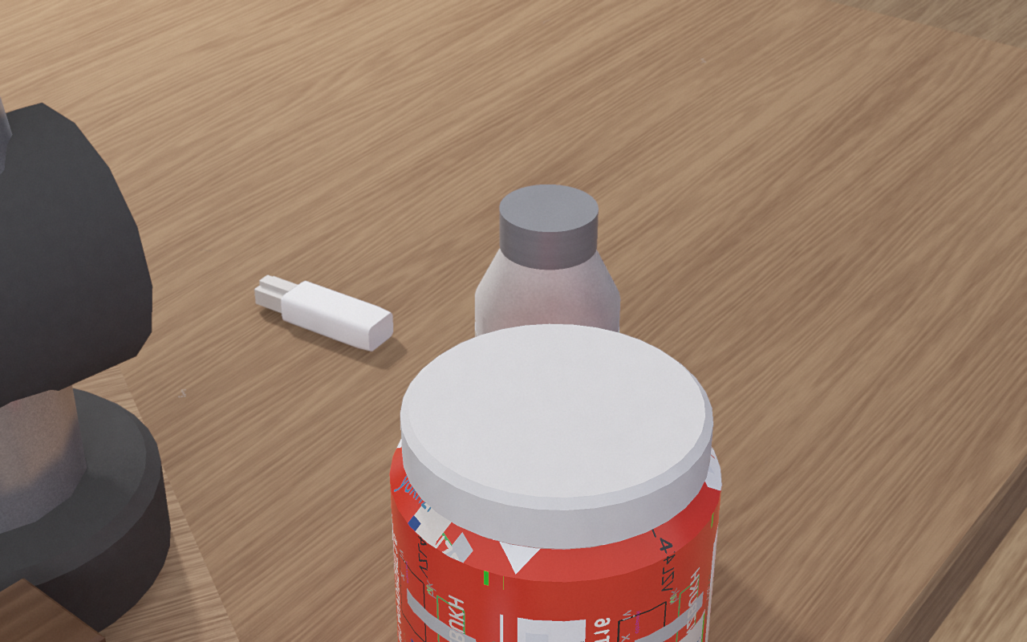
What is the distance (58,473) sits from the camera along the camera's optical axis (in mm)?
475

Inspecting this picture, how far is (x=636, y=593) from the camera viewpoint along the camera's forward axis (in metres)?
0.372

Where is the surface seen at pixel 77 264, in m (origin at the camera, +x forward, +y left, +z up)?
(0.439, 0.118, 0.015)

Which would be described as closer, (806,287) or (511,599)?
(511,599)

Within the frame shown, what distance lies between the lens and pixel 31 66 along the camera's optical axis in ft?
2.733

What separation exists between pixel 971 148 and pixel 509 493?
1.529 ft

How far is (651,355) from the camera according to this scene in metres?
0.405

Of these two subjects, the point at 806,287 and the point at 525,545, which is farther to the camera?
the point at 806,287

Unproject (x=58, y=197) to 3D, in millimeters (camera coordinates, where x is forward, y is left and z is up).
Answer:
(438, 123, 33)

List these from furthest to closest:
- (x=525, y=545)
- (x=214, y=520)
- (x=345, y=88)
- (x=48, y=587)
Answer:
(x=345, y=88) > (x=214, y=520) > (x=48, y=587) > (x=525, y=545)

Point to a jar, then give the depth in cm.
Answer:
[554,493], 35.9 cm

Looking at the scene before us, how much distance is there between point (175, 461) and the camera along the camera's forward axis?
555mm

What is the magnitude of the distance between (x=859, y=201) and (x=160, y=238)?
0.302 meters

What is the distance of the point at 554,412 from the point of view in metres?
0.385

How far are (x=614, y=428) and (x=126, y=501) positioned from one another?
0.174 m

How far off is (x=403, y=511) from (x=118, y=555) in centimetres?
12.9

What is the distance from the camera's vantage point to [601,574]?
36.5 centimetres

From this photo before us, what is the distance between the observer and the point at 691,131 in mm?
770
